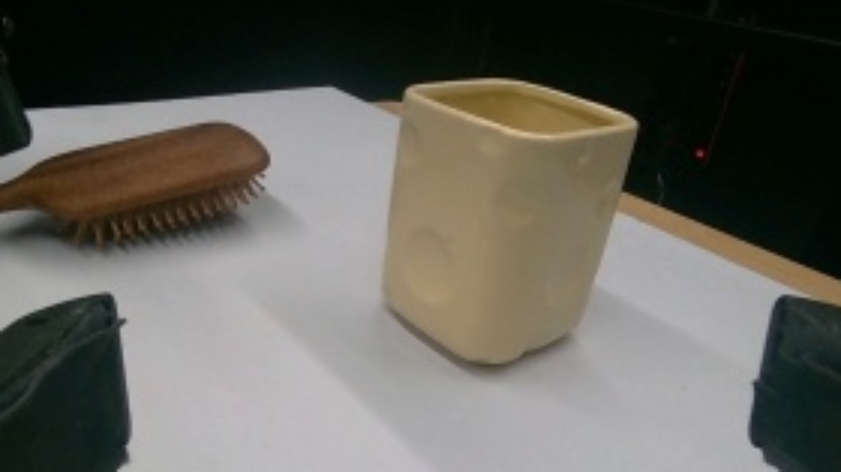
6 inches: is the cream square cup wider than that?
No.
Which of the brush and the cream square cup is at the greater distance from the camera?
The brush.
